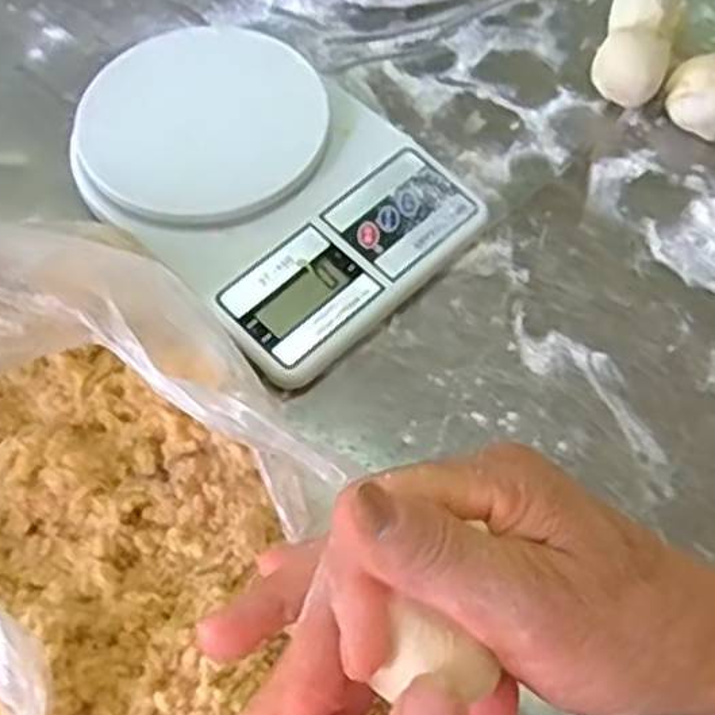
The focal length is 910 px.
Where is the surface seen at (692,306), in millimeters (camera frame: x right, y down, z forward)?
(174, -26, 481)

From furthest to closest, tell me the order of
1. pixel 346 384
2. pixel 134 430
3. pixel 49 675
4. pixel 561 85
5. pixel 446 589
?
pixel 561 85 > pixel 346 384 > pixel 134 430 > pixel 49 675 > pixel 446 589

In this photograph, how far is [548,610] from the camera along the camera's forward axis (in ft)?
0.782

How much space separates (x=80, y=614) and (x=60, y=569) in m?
0.029

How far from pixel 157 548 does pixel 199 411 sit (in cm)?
9.1

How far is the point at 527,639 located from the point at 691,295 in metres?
0.298

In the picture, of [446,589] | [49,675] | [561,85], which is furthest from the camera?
[561,85]

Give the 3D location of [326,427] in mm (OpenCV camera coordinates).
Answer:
(-15, 35, 445)

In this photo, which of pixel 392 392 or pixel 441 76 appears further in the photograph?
pixel 441 76

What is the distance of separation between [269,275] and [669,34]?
0.917 ft

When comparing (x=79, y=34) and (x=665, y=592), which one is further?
(x=79, y=34)

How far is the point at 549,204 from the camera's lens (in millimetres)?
518

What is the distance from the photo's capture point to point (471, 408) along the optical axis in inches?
17.80

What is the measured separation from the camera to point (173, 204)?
18.81 inches

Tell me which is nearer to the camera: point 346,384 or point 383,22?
point 346,384

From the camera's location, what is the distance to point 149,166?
48.6 cm

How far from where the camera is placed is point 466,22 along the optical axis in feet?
1.921

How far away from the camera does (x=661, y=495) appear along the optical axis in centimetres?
42.5

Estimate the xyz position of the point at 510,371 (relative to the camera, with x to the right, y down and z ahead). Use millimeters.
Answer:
(77, 7, 463)

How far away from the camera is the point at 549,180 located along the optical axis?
1.720 ft

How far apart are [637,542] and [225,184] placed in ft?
1.018

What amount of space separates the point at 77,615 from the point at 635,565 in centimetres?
23.3

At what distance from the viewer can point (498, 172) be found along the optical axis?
1.726 ft
